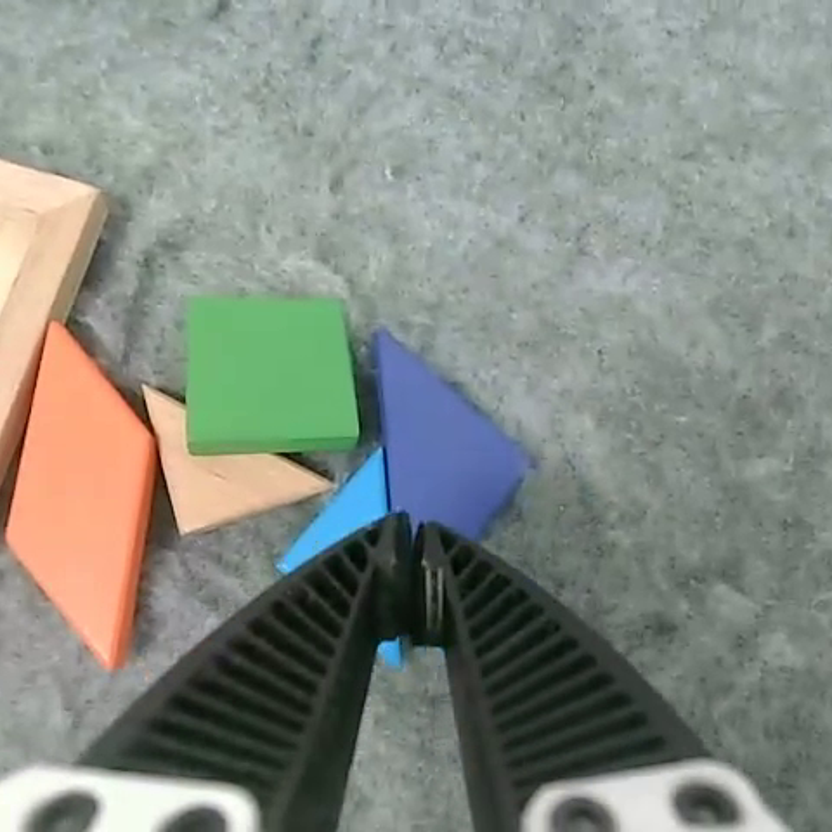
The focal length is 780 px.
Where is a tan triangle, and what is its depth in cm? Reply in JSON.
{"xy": [214, 489], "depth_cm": 16.7}
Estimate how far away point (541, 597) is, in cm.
10.8
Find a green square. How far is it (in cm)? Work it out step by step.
Pixel: (271, 371)
Edge pixels: (188, 376), (352, 376)
Span in pixels = 352 - 188 = 164 px
True span ≈ 3.4 cm
Distance from the camera = focal length * true span / span in pixels = 780 * 3.4 / 164 = 16.2 cm
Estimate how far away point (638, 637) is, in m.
0.181
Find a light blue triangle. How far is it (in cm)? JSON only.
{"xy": [359, 503], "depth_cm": 17.0}
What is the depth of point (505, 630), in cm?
10.5
